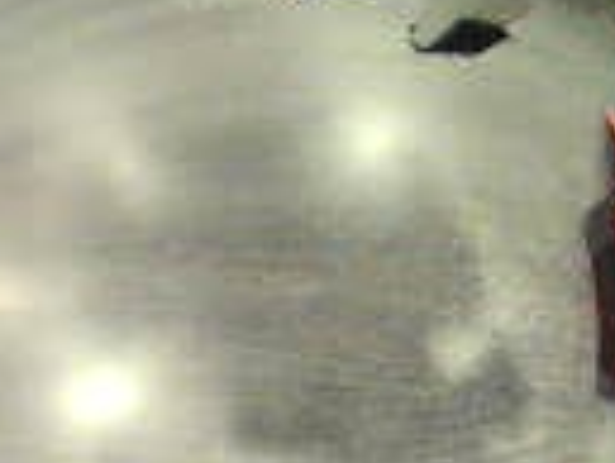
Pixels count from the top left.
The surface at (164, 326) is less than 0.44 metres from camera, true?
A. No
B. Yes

B

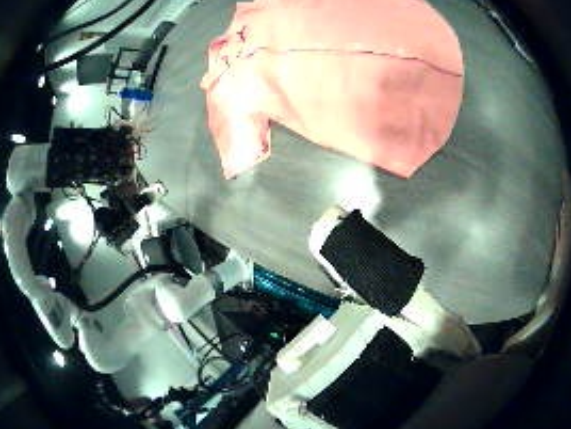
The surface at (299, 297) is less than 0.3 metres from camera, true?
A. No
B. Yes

A

